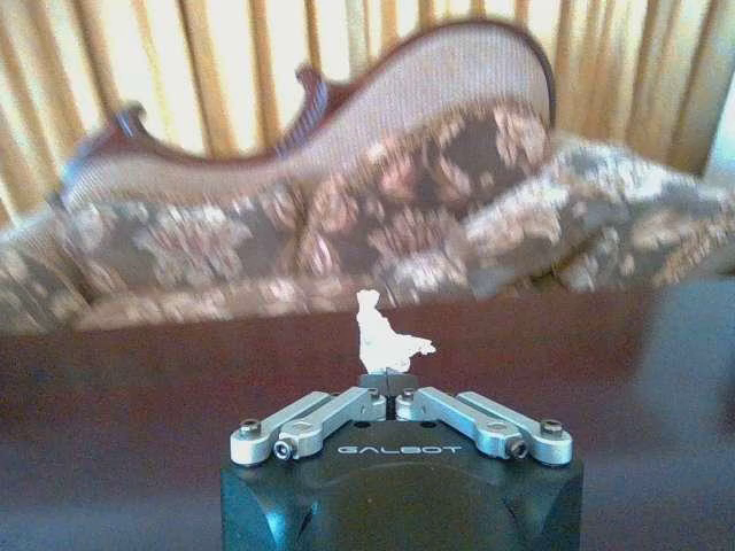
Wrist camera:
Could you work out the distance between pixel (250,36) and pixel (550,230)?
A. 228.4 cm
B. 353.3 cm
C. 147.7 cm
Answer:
C. 147.7 cm
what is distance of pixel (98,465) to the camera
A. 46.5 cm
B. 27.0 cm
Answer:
B. 27.0 cm
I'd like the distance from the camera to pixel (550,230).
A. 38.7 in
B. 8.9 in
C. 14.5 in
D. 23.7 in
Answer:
A. 38.7 in
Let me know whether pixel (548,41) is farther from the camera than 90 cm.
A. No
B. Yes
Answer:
B. Yes
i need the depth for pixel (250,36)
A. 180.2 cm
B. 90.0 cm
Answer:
A. 180.2 cm
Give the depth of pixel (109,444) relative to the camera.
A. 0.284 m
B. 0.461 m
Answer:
A. 0.284 m
